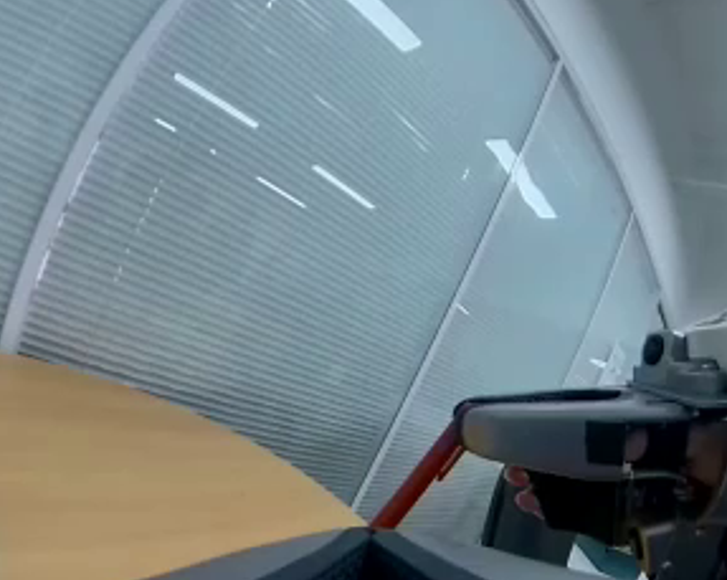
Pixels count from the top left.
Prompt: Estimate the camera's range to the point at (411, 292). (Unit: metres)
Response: approx. 1.222 m

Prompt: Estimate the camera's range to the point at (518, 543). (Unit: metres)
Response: approx. 0.563 m

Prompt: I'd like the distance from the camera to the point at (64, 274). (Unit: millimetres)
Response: approx. 699 mm

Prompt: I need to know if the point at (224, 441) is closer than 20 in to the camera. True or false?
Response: false

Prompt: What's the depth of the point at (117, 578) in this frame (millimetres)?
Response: approx. 287 mm

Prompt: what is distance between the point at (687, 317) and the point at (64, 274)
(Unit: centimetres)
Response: approx. 477.6 cm

